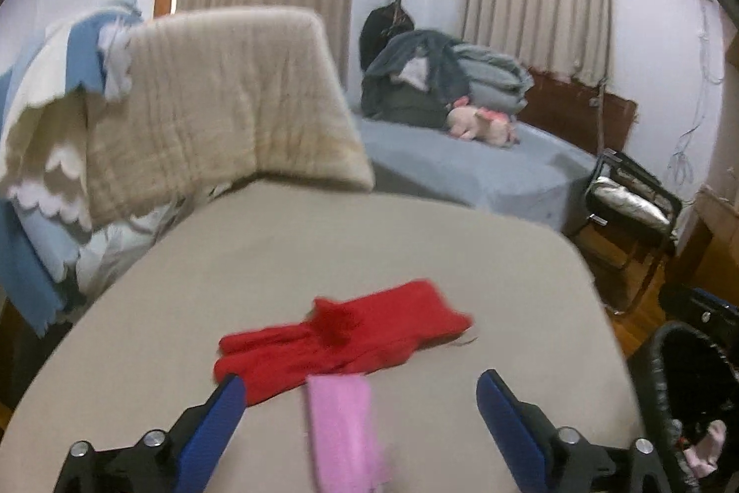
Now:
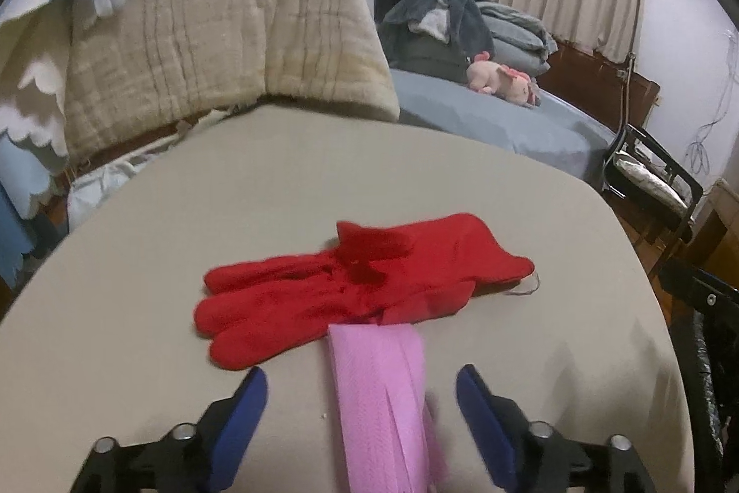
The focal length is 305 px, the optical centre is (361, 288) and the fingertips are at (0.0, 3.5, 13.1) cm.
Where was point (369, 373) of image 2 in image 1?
[332, 406]
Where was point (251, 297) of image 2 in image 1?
[253, 357]
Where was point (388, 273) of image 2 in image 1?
[350, 337]
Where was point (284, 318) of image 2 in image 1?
[276, 371]
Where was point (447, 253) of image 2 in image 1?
[397, 317]
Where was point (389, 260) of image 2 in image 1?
[351, 327]
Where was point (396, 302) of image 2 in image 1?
[354, 358]
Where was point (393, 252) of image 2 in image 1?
[355, 320]
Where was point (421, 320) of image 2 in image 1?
[373, 370]
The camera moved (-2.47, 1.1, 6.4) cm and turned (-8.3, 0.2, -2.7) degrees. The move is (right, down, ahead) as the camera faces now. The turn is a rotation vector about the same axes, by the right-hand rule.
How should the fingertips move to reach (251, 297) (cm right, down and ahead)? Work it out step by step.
In image 1: (253, 357)
Lens distortion: too large to triangulate
Estimated depth ≈ 14.5 cm
Right of the camera ≈ -5.5 cm
Down from the camera ≈ 0.5 cm
Offset = (right, down, depth) − fingertips = (-5.5, 0.5, 14.5) − (0.0, 3.5, 13.1) = (-5.5, -3.0, 1.4) cm
If I closed now, would that point be between the fingertips? no
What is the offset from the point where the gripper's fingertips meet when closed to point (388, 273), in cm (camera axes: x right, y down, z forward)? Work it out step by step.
In image 1: (350, 337)
Lens distortion: small
With the camera's turn undone = (350, 337) rotated by (8.3, -0.2, 2.7) degrees = (348, 292)
Shift in x = 348 − 388 = -40 px
Pixels from centre = 348 − 361 = -13 px
Depth = (focal length × move right − pixels from centre × move ahead) ÷ shift = (305 × (-2.47) − (-13) × 6.4) ÷ (-40) = (-753.35 − (-83.2)) ÷ (-40) = -670.15 ÷ (-40) = 16.8 cm
Right of the camera = (x − centre x) × depth ÷ focal length = (388 − 361) × 16.8 ÷ 305 = 1.5 cm
Down from the camera = (y − centre y) × depth ÷ focal length = (273 − 288) × 16.8 ÷ 305 = -0.8 cm
Offset = (right, down, depth) − fingertips = (1.5, -0.8, 16.8) − (0.0, 3.5, 13.1) = (1.5, -4.3, 3.7) cm
If I closed now, would that point be between the fingertips? no
